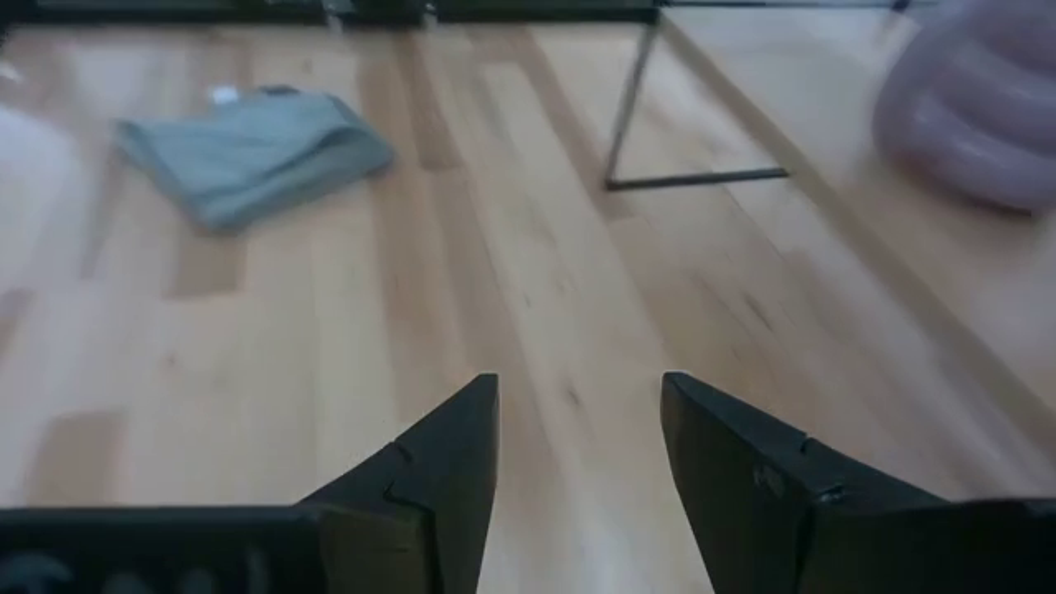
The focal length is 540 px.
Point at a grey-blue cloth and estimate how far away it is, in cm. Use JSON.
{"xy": [248, 162], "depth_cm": 40.9}
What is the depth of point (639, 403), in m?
0.324
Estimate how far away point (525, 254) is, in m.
0.399
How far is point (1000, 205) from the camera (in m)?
0.227
